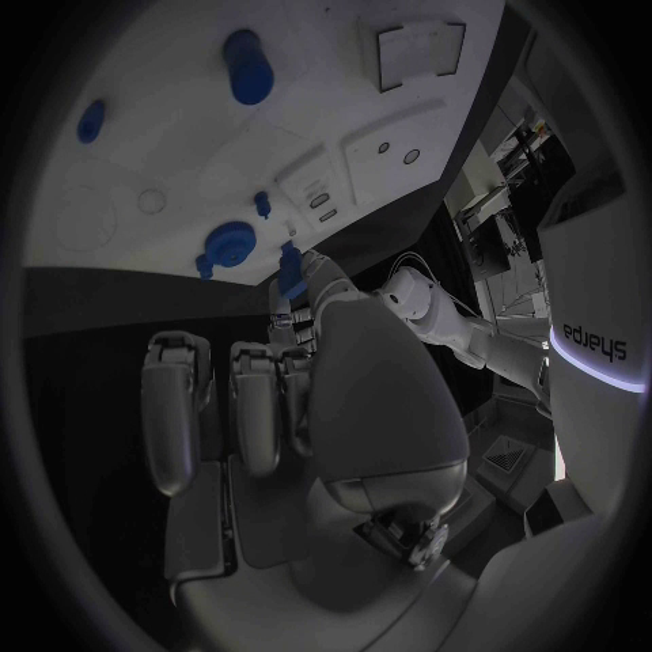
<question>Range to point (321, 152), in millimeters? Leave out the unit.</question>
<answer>137</answer>
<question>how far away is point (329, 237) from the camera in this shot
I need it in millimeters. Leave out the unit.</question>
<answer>313</answer>
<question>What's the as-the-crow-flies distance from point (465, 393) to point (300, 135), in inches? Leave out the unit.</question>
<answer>59.9</answer>
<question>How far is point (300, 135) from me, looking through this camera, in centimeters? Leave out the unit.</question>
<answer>11.5</answer>
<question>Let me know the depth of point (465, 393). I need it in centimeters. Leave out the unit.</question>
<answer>105.9</answer>
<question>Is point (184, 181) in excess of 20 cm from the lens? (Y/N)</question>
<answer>N.</answer>
